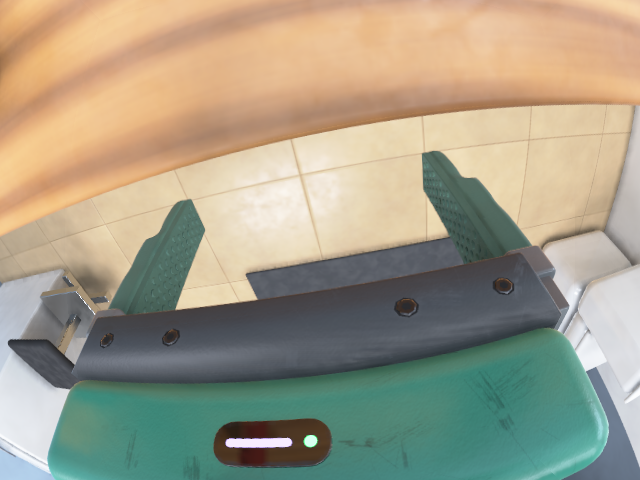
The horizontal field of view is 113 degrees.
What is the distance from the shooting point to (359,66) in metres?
0.149

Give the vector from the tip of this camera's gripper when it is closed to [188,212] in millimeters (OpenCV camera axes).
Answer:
(-56, 10, -6)

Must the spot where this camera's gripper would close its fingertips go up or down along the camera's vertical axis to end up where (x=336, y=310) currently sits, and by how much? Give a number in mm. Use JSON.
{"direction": "down", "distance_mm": 36}

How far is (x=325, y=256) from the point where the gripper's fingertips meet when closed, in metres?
1.222

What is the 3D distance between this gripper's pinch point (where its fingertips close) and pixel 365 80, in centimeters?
6.7

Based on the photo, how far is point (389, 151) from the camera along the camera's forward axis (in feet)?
3.565

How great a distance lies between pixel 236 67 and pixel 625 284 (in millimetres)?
1563

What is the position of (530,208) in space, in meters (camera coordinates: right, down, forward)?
(0.943, -0.141, 1.243)

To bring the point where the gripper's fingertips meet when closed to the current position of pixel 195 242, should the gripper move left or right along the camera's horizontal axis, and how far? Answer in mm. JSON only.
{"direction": "left", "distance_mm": 53}

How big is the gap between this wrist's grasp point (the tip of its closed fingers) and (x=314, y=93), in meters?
0.054

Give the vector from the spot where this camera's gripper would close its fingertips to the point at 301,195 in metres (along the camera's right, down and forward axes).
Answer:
(-0.061, -0.141, 1.035)

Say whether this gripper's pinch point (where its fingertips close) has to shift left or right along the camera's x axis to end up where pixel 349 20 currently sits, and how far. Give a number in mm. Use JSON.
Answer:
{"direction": "right", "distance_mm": 21}

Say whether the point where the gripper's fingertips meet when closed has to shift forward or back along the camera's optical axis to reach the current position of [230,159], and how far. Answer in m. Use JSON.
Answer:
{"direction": "forward", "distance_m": 0.934}

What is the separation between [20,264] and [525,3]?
2286mm

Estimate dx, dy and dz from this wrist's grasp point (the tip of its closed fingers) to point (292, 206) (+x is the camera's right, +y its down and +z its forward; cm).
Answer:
(-9.7, -10.3, 106.3)

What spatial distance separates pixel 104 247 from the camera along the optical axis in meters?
1.301

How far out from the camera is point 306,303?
0.216 ft

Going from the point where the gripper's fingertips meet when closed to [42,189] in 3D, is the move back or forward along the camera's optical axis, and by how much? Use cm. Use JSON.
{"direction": "forward", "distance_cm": 2.8}

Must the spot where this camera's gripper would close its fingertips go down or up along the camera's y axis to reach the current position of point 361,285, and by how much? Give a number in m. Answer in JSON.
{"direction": "down", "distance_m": 0.032}

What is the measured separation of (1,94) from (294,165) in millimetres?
1002
